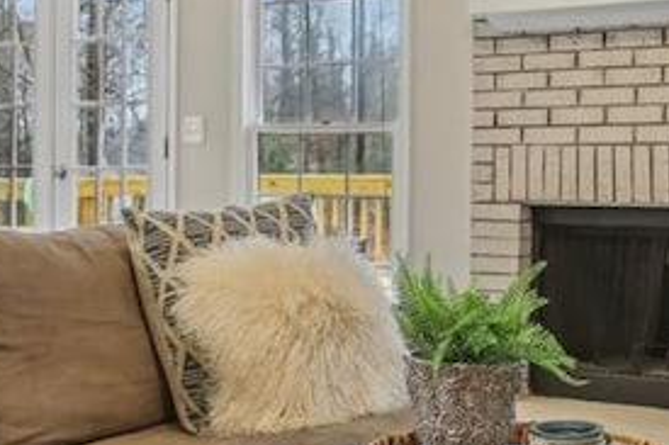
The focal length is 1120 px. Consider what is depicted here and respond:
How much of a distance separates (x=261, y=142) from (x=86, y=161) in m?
1.07

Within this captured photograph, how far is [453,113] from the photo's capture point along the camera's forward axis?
4.53m

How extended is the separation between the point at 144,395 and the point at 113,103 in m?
3.51

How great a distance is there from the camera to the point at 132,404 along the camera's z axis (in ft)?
7.20

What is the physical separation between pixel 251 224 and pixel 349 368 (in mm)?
438

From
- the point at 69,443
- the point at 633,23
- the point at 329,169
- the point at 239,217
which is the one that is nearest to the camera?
the point at 69,443

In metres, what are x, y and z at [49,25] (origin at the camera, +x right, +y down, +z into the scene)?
(-1.44, -1.00, 5.68)

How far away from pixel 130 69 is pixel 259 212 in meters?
3.13

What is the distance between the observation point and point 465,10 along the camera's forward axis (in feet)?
14.7

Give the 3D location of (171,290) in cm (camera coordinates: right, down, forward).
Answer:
(-33, 14, 226)

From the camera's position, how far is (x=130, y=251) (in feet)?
7.68

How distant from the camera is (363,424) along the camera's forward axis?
2.19 metres

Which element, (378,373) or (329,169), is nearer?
(378,373)

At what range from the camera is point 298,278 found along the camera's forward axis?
2.22 m

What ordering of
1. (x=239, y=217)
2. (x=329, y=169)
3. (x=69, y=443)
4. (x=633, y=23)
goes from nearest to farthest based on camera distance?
(x=69, y=443) → (x=239, y=217) → (x=633, y=23) → (x=329, y=169)

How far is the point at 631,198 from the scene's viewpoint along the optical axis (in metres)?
4.07

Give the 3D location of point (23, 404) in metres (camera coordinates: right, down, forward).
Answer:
(-0.56, 0.33, 2.03)

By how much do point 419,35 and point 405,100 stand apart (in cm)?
28

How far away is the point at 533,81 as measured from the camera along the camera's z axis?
427 centimetres

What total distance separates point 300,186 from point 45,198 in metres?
1.54

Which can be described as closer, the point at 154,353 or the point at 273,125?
the point at 154,353

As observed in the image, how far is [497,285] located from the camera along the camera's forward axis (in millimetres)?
4346

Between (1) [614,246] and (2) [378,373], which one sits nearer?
(2) [378,373]
